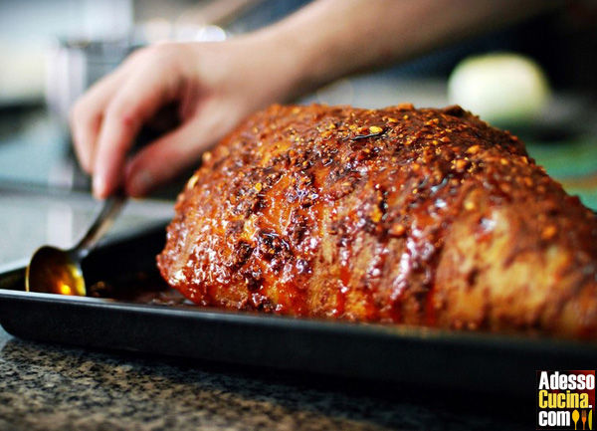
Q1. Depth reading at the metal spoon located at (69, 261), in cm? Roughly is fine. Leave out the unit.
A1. 60

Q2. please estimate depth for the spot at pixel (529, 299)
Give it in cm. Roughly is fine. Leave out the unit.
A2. 46

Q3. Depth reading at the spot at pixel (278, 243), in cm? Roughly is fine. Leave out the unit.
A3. 52

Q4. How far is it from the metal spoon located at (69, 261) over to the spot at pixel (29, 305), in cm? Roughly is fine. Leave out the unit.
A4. 10

